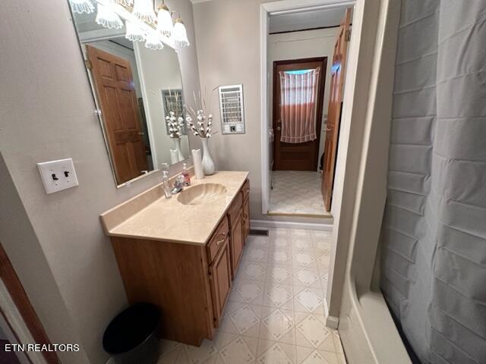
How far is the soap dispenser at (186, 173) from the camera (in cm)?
183.5
